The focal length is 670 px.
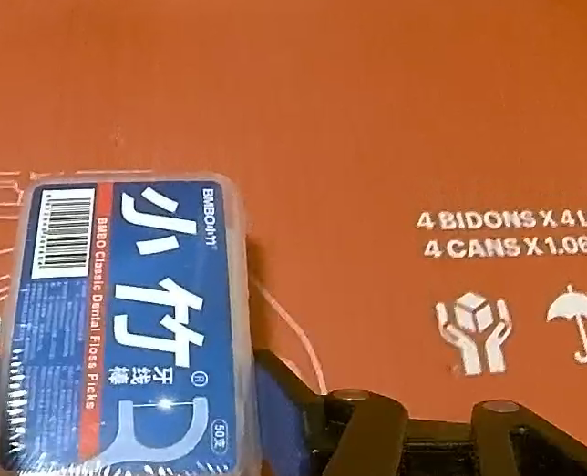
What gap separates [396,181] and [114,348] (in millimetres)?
123

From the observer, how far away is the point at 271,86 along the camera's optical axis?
9.37 inches

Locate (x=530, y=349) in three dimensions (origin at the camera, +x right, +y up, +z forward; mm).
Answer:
(70, -32, 189)

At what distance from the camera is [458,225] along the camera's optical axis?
21.2 centimetres

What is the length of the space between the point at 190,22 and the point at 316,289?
0.411 ft

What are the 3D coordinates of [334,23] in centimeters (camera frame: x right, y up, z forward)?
(1.9, 8.5, 26.5)

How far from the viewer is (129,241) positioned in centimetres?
14.0

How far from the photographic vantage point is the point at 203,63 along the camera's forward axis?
241 millimetres

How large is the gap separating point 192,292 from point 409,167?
0.112m

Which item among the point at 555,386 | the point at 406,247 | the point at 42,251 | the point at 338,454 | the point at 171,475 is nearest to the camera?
the point at 338,454

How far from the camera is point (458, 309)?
194 millimetres

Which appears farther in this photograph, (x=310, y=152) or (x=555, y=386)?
(x=310, y=152)

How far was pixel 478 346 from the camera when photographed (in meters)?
0.188

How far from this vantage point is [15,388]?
0.117 m

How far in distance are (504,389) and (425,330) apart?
0.093 feet

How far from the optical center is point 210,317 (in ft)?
0.431

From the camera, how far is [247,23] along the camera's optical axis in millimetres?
258

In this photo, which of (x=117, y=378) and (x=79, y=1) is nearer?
(x=117, y=378)

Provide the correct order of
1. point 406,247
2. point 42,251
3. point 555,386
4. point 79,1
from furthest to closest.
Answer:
1. point 79,1
2. point 406,247
3. point 555,386
4. point 42,251

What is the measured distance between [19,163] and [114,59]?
0.190 ft

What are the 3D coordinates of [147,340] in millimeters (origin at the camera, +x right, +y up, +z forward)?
(-27, -20, 126)

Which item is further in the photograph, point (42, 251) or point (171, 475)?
point (42, 251)

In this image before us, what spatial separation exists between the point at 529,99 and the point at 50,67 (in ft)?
0.599
